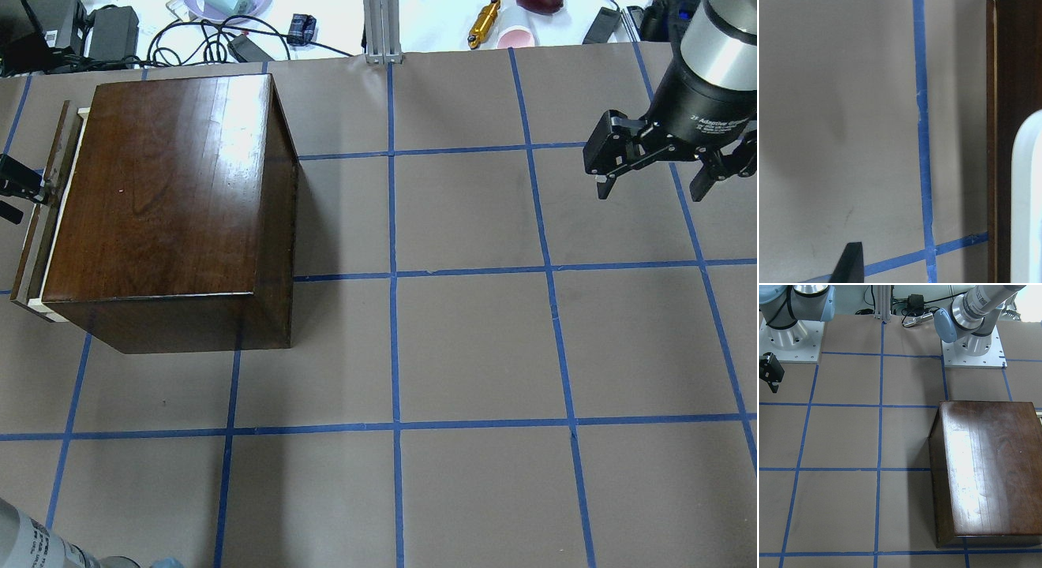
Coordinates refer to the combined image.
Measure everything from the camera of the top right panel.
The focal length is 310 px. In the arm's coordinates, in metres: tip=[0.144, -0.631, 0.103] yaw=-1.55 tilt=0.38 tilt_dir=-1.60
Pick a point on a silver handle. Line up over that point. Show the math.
Silver handle: pixel (1031, 199)
Spot straight below the gripper: (886, 194)
Gap right in the picture ≈ 0.024 m
Gap up in the picture ≈ 0.037 m
Picture right, in the arm's axes = (cos(yaw), sin(yaw)) = (cos(-1.55), sin(-1.55)) = (0.021, -1.000)
Picture up, in the arm's axes = (-sin(yaw), cos(yaw)) = (1.000, 0.021)
Move = gap right × picture right + gap up × picture up = 0.024 × (0.021, -1.000) + 0.037 × (1.000, 0.021) = (0.038, -0.023) m
Target = tip + move = (0.144, -0.631) + (0.038, -0.023) = (0.182, -0.654) m
Length of the move = √(0.038² + (-0.023)²) = 0.044 m
Lined up before the move (within 0.02 m)? 0.044 ≥ 0.02, so no
